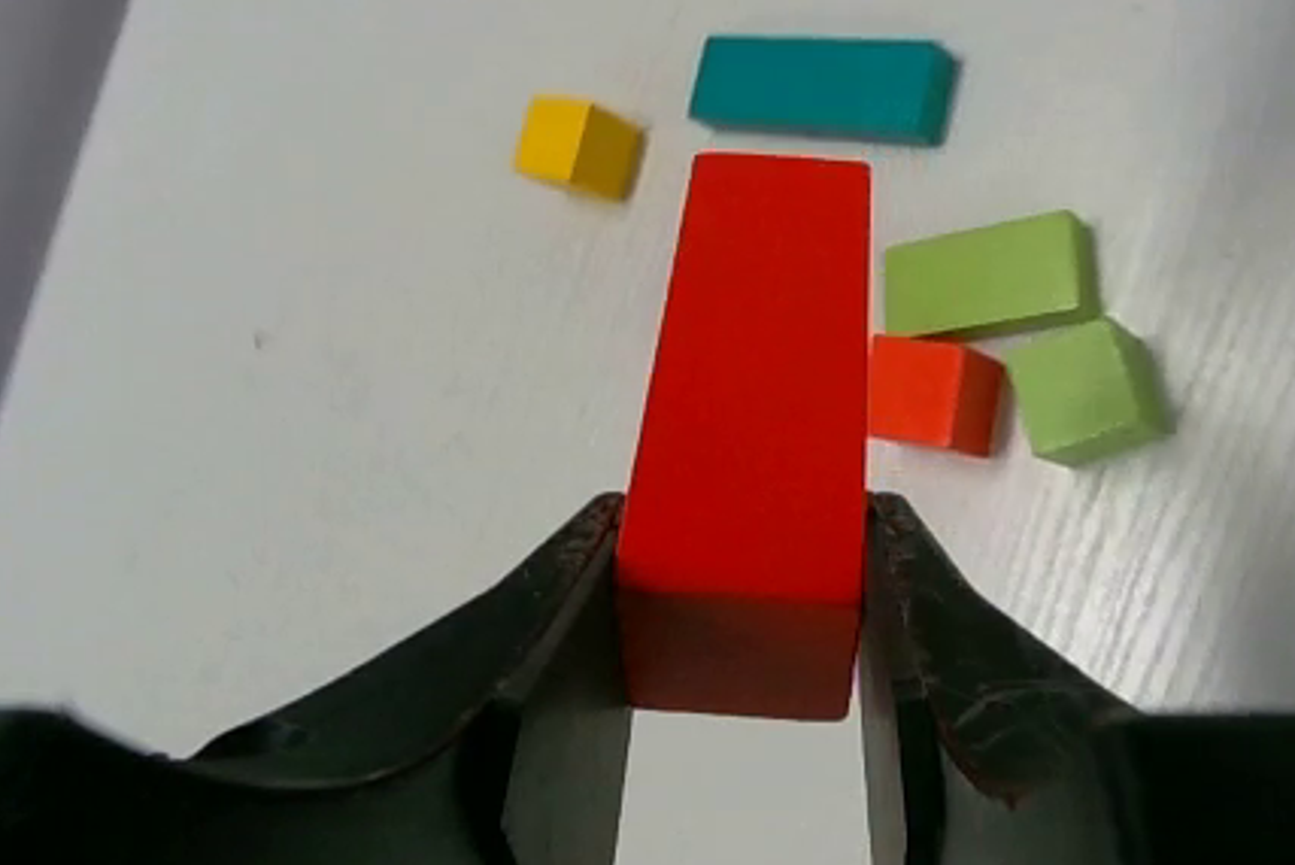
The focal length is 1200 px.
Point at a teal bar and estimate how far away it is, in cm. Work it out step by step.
Pixel: (796, 86)
Edge pixels: (822, 139), (824, 42)
Span in pixels = √((824 − 822)² + (139 − 42)²) = 97 px
True span ≈ 2.7 cm
Distance = focal length × true span / span in pixels = 1200 × 2.7 / 97 = 33.4 cm
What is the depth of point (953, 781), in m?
0.061
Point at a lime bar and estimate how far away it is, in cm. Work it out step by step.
Pixel: (1011, 274)
Edge pixels: (979, 227), (996, 332)
Span in pixels = √((996 − 979)² + (332 − 227)²) = 106 px
True span ≈ 2.6 cm
Distance = focal length × true span / span in pixels = 1200 × 2.6 / 106 = 29.4 cm
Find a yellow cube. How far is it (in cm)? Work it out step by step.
Pixel: (580, 147)
Edge pixels: (522, 127), (638, 163)
Span in pixels = √((638 − 522)² + (163 − 127)²) = 121 px
True span ≈ 3.6 cm
Distance = focal length × true span / span in pixels = 1200 × 3.6 / 121 = 35.7 cm
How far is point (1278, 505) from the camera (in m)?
0.258
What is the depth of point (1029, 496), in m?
0.287
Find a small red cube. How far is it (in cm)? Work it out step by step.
Pixel: (929, 390)
Edge pixels: (924, 443), (940, 344)
Span in pixels = √((940 − 924)² + (443 − 344)²) = 100 px
True span ≈ 2.3 cm
Distance = focal length × true span / span in pixels = 1200 × 2.3 / 100 = 27.6 cm
